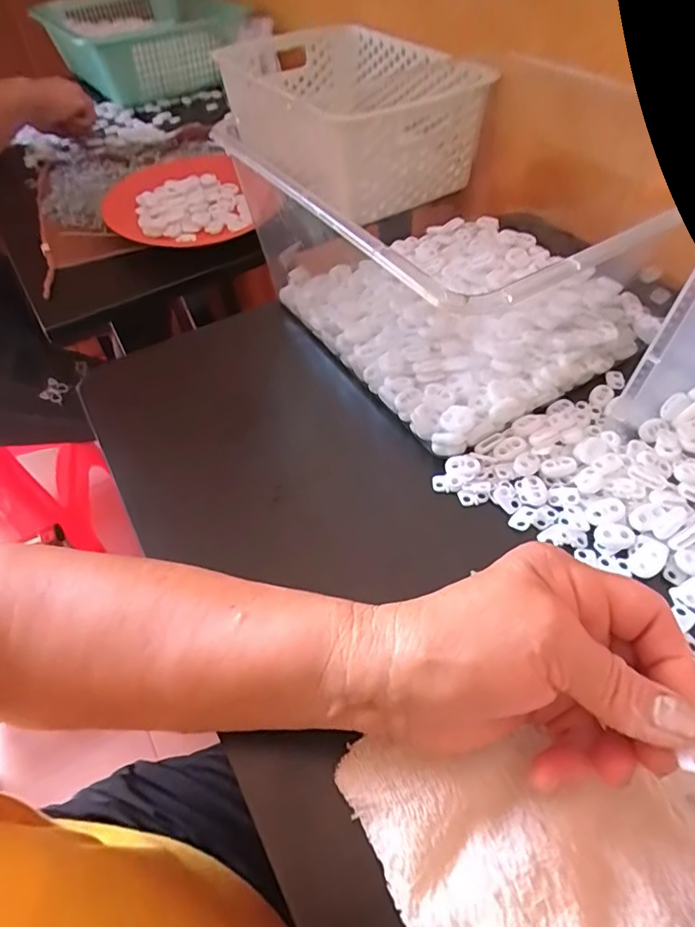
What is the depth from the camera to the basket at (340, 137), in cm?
64.0
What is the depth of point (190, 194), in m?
0.590
